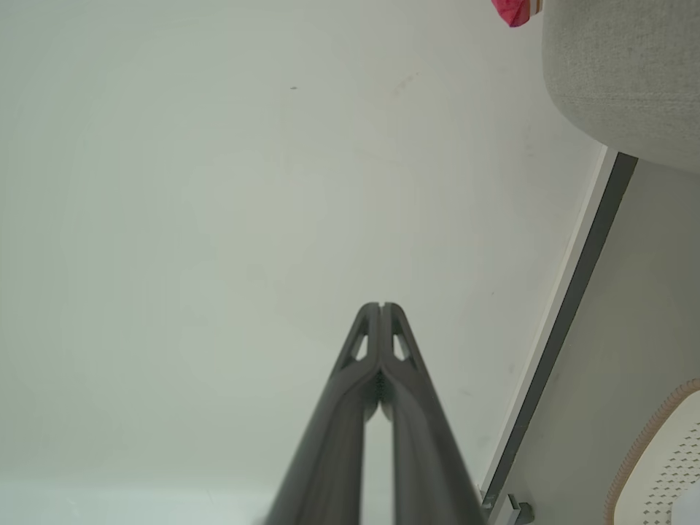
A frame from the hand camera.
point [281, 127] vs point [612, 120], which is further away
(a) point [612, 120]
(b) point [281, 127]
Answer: b
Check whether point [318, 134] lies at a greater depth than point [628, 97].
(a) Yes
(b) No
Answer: a
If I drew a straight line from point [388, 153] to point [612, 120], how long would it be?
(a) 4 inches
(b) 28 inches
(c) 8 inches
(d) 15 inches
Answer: d
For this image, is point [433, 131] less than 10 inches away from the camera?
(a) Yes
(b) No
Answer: b
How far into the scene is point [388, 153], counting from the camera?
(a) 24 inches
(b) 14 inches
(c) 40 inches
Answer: a
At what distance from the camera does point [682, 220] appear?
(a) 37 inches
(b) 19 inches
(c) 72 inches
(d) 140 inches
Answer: b
